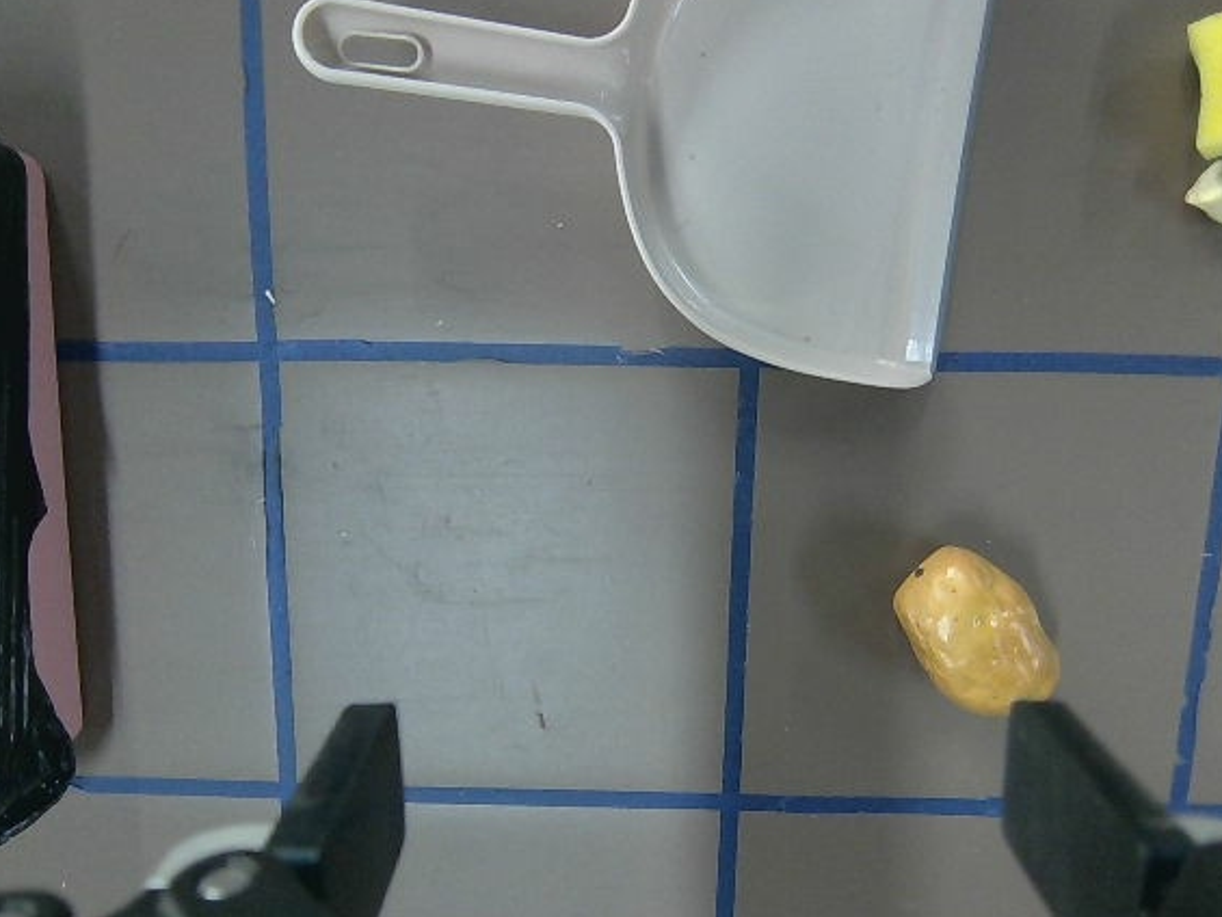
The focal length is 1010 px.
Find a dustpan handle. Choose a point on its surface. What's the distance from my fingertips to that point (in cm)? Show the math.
Where the fingertips would meet: at (702, 730), depth ≈ 15.9 cm
Dustpan handle: at (364, 44), depth ≈ 41.1 cm
Ahead = object depth - fingertip depth = 41.1 - 15.9 = 25.2 cm
Right of the fingertips ≈ -11.9 cm
Down from the fingertips ≈ -21.8 cm
Straight-line distance = √(ahead² + right² + down²) = √(25.2² + (-11.9)² + (-21.8)²) = 35.4 cm
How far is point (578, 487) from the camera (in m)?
0.513
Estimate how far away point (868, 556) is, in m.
0.517
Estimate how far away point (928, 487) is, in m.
0.510
